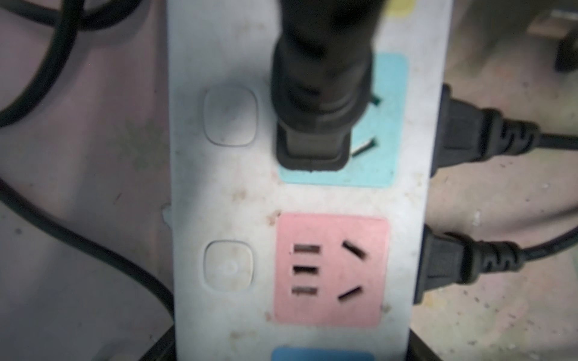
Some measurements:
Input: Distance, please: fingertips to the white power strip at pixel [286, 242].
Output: 2.0 inches
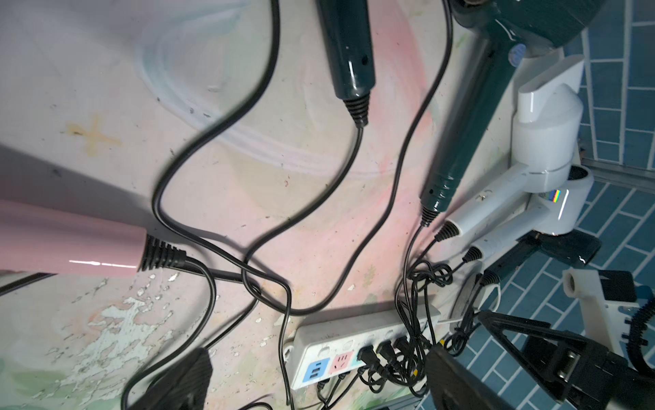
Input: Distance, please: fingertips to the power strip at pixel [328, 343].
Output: 8.6 inches
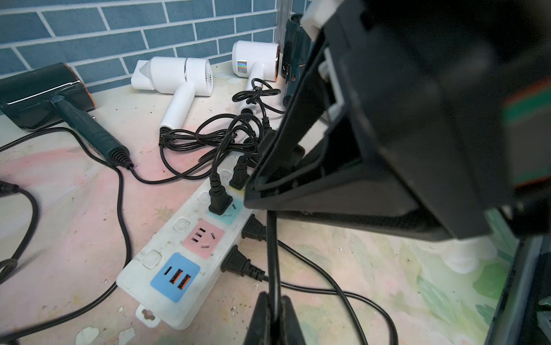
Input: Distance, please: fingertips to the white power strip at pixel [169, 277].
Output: 5.1 inches
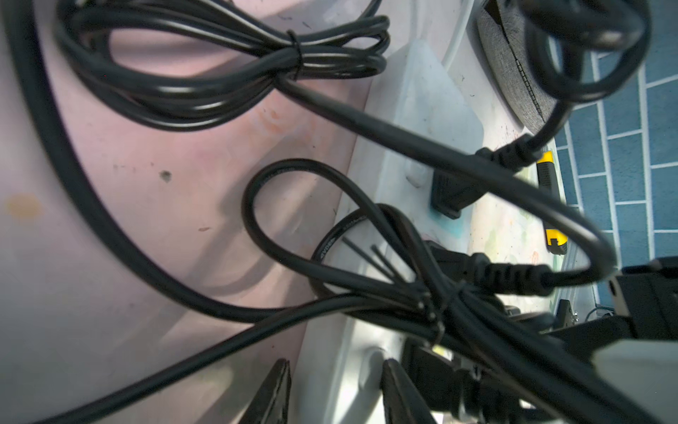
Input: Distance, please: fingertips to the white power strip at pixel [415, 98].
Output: 4.6 inches
